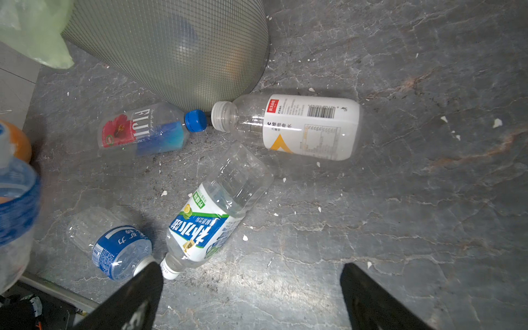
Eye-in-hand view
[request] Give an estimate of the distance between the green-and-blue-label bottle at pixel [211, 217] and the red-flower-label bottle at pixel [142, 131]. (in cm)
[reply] It comes to 16.0 centimeters.
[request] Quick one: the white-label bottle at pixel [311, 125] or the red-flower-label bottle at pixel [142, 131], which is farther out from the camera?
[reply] the red-flower-label bottle
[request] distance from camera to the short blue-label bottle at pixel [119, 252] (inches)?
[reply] Maybe 10.2 inches.
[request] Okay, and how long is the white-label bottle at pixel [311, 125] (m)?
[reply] Roughly 0.186 meters.
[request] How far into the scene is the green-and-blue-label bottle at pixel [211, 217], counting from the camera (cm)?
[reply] Around 22.2 centimeters.
